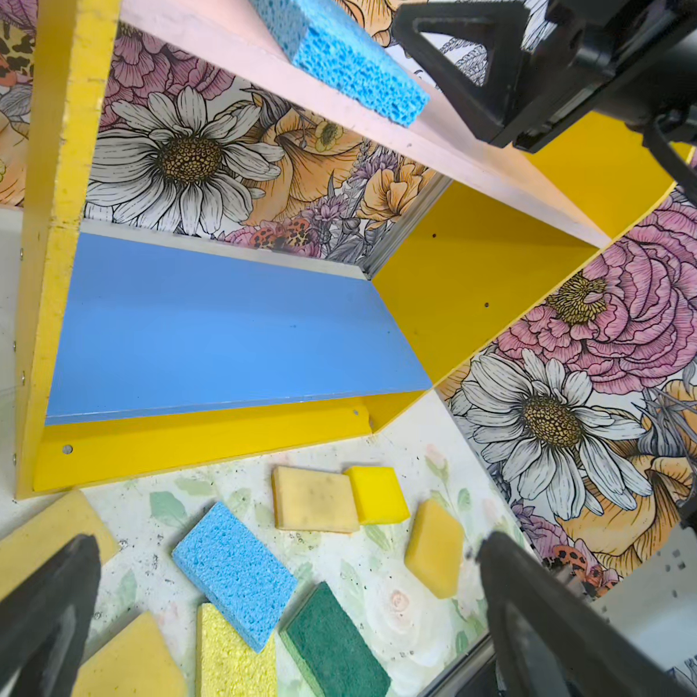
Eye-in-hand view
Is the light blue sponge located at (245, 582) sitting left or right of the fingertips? Left.
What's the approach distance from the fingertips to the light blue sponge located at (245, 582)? Roughly 19.3 centimeters.
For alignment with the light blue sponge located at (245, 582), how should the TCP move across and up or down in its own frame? Left 4.4 centimeters, then down 30.5 centimeters.
